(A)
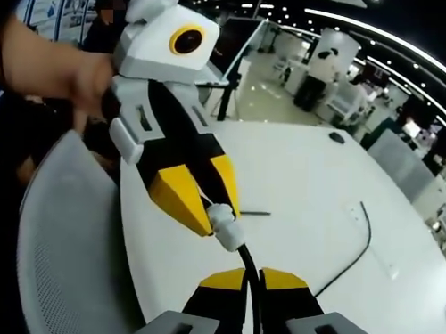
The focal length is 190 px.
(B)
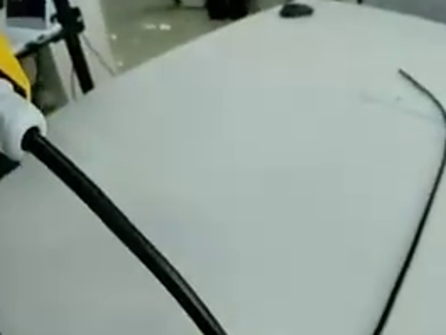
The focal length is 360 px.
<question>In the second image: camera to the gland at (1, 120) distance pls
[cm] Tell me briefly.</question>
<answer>It's 9.5cm away.</answer>
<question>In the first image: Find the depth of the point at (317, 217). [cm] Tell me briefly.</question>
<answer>About 43.9cm from the camera.</answer>
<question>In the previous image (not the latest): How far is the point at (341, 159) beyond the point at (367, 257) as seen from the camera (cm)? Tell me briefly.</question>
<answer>Roughly 35.8cm farther from the camera.</answer>
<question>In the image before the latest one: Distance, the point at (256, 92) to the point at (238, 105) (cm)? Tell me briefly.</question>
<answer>~93.7cm</answer>
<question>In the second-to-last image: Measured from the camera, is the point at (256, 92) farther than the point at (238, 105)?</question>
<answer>Yes.</answer>
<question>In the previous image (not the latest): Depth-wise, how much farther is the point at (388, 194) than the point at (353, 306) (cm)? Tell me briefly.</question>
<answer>36.9cm, approximately.</answer>
